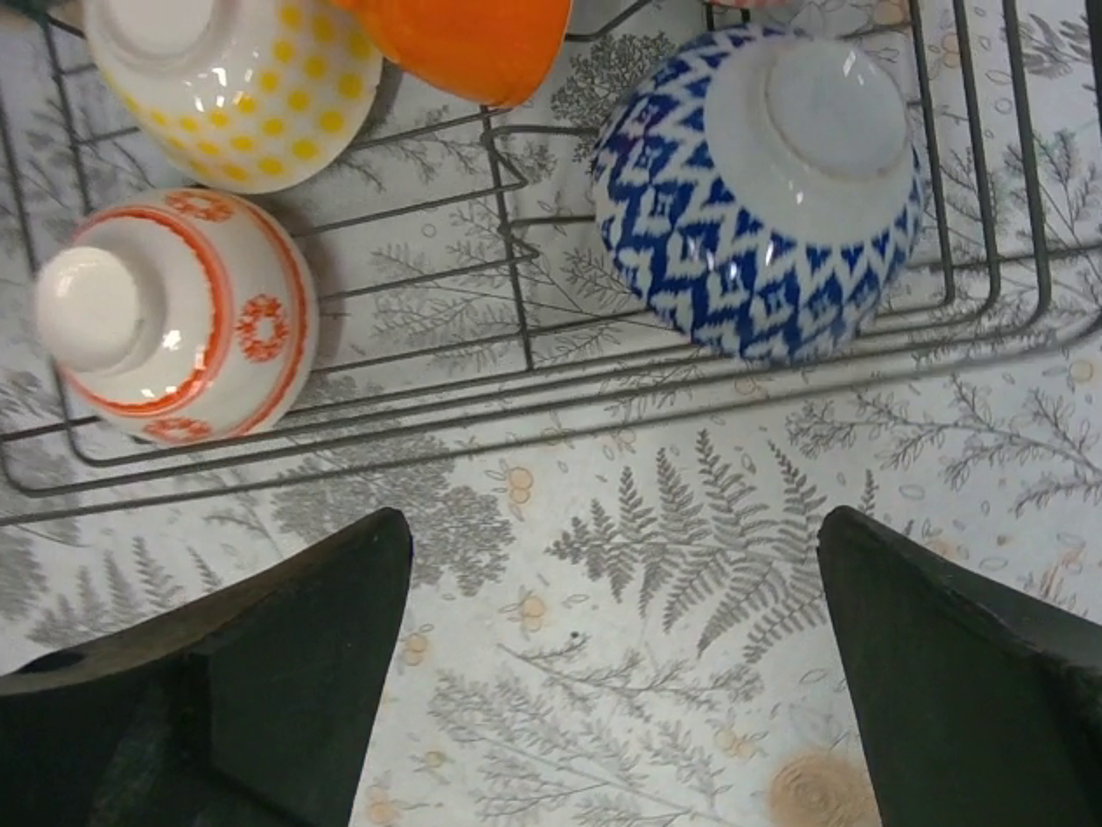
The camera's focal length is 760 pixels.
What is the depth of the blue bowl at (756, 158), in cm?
22.3
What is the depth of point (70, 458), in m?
0.379
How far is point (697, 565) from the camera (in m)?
0.336
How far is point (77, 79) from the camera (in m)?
0.358
